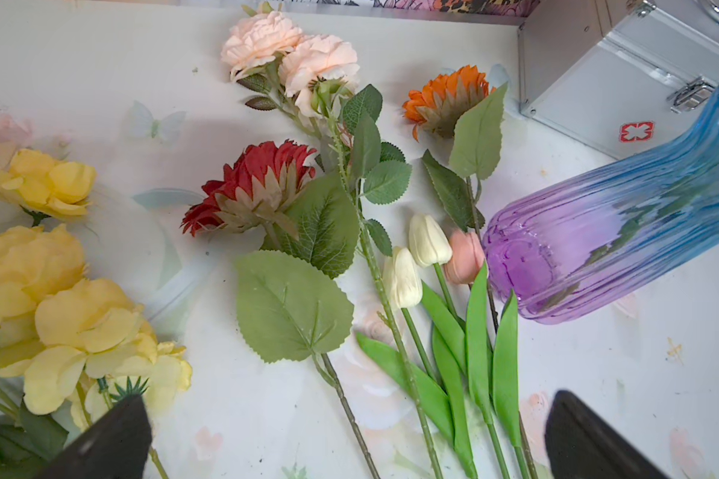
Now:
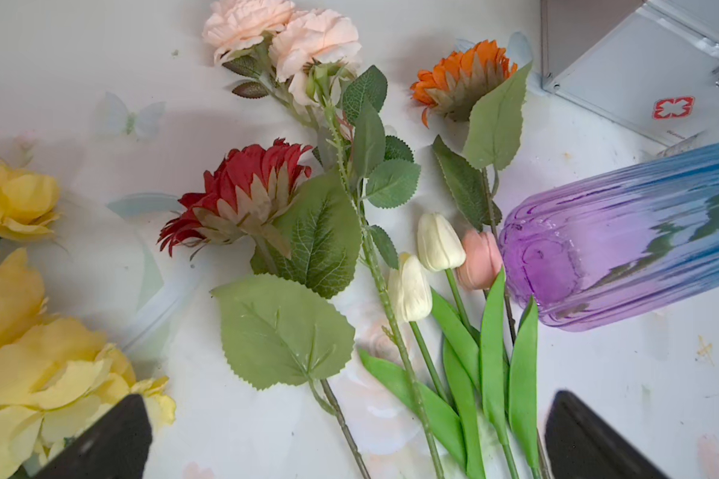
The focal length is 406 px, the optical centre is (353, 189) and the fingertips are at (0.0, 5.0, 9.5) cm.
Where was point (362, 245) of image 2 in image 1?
[359, 237]
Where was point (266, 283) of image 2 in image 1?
[277, 259]
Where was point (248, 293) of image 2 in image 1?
[261, 266]
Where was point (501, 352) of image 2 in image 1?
[485, 339]
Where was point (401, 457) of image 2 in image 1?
[395, 433]
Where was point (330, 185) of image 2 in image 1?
[331, 185]
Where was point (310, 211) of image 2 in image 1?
[314, 206]
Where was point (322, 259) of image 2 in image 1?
[325, 247]
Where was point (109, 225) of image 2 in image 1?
[135, 214]
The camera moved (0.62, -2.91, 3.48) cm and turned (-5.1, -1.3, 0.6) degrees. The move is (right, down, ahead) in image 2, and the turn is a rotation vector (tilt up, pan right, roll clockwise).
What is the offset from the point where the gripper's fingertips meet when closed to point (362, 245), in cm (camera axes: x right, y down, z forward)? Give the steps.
Same point in image 1: (359, 237)
Lens distortion: small
Without the rotation = (359, 237) rotated by (5.1, 1.3, -0.6) degrees = (368, 201)
Disparity in y = 201 - 245 = -44 px
Pixels from centre = 201 - 189 = 12 px
Depth = (focal length × move down - pixels from centre × move ahead) / disparity = (406 × (-2.91) - 12 × 3.48) / (-44) = (-1181.46 - 41.76) / (-44) = -1223.22 / (-44) = 27.8 cm
Right of the camera ≈ 0.6 cm
Down from the camera ≈ 3.6 cm
Offset = (right, down, depth) - fingertips = (0.6, 3.6, 27.8) - (0.0, 5.0, 9.5) = (0.6, -1.4, 18.3) cm
Is that point where the fingertips would close? no
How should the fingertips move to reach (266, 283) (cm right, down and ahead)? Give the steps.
Same point in image 1: (277, 259)
Lens distortion: small
Without the rotation = (277, 259) rotated by (5.1, 1.3, -0.6) degrees = (288, 223)
Disparity in y = 223 - 283 = -60 px
Pixels from centre = 223 - 189 = 34 px
Depth = (focal length × move down - pixels from centre × move ahead) / disparity = (406 × (-2.91) - 34 × 3.48) / (-60) = (-1181.46 - 118.32) / (-60) = -1299.78 / (-60) = 21.7 cm
Right of the camera ≈ -4.6 cm
Down from the camera ≈ 4.7 cm
Offset = (right, down, depth) - fingertips = (-4.6, 4.7, 21.7) - (0.0, 5.0, 9.5) = (-4.6, -0.3, 12.2) cm
Is that point where the fingertips would close? no
